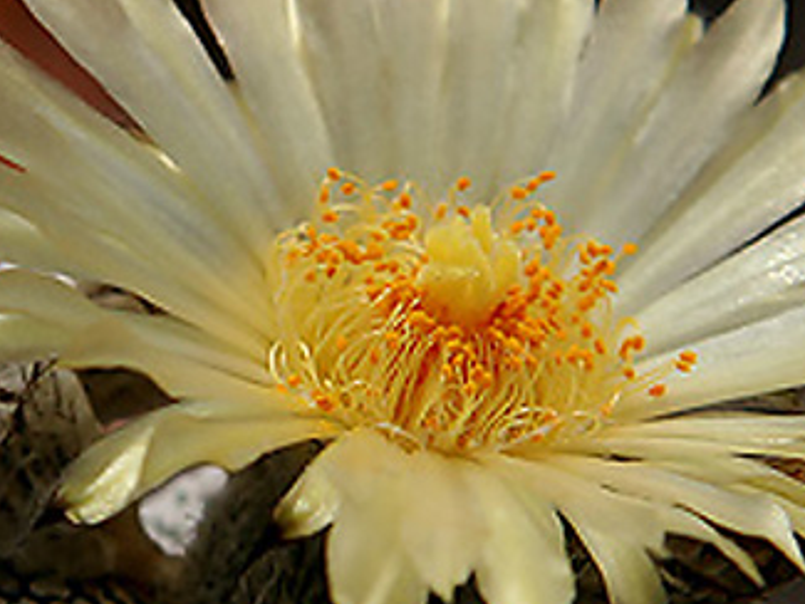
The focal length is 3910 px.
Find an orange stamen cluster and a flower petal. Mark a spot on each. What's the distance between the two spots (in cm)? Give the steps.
Orange stamen cluster: at (449, 315), depth ≈ 15.9 cm
Flower petal: at (798, 253), depth ≈ 15.9 cm
Gap across the image ≈ 1.4 cm
Depth gap = 15.9 - 15.9 = 0.0 cm
Distance = sqrt(gap across the image^2 + depth gap^2) = sqrt(1.4^2 + 0.0^2) = 1.4 cm
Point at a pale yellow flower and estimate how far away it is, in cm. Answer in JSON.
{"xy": [454, 243], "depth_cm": 15.9}
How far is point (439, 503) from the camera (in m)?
0.144
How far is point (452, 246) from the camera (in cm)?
15.9
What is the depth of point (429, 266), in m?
0.159
